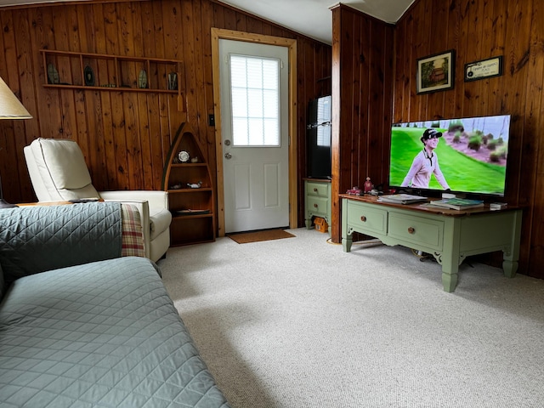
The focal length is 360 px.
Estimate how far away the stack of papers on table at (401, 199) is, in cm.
273.4
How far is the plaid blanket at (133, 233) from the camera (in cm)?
178.1
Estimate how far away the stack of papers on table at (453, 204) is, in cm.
245.9
